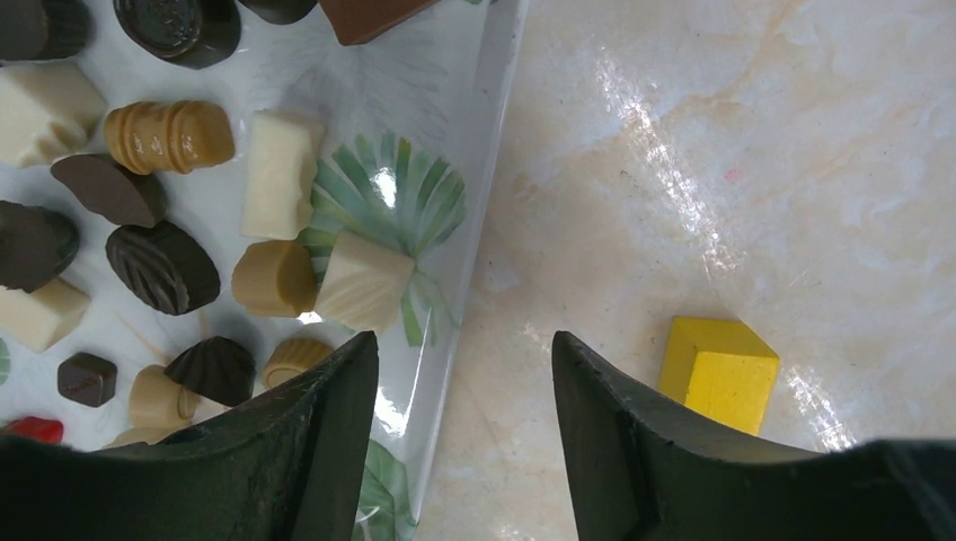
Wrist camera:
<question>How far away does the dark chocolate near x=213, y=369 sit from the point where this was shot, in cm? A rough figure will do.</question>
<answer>16cm.</answer>
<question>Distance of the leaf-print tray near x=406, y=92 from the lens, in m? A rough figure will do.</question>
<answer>0.15m.</answer>
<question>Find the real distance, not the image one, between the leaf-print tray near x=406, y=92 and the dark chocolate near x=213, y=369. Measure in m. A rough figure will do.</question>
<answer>0.11m.</answer>
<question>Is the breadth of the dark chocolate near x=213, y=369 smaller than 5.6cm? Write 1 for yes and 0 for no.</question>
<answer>1</answer>
